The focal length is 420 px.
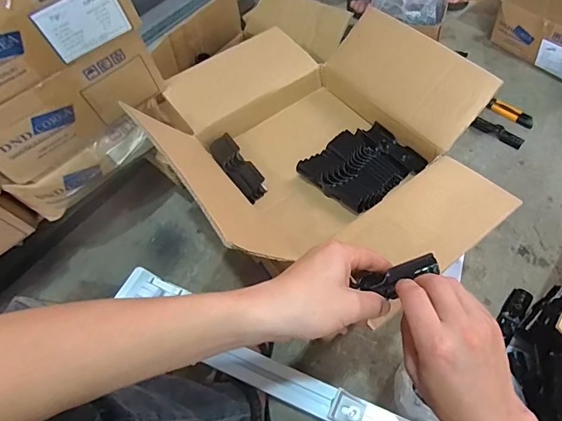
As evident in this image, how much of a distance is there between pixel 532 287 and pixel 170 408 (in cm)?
64.0

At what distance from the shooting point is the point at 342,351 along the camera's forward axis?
0.743 meters

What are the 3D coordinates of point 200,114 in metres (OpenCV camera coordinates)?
(-0.139, -0.176, 0.765)

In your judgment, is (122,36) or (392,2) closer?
(122,36)

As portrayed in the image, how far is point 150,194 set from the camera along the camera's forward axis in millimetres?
990

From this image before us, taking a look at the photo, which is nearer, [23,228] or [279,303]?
[279,303]

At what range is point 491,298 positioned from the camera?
736mm

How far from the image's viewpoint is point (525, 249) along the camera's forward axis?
30.25 inches

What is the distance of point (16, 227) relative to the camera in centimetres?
77.3

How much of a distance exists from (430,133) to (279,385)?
427 mm

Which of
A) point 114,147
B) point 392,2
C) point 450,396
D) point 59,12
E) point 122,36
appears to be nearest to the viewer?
point 450,396

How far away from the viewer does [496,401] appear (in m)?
0.302

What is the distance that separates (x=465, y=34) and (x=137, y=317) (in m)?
1.181

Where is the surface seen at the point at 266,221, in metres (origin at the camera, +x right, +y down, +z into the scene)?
(-0.018, 0.014, 0.651)

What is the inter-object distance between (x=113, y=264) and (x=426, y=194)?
26.33 inches

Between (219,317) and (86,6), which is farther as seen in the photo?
(86,6)

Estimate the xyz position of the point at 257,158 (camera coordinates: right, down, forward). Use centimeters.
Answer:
(-3.6, -9.1, 72.1)

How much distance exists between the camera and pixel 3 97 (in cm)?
59.0

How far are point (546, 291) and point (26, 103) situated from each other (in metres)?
0.886

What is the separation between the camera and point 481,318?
1.026 ft

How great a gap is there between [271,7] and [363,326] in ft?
2.598

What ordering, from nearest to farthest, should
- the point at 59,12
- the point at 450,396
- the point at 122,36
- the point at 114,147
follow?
the point at 450,396, the point at 59,12, the point at 122,36, the point at 114,147

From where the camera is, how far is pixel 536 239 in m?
0.773
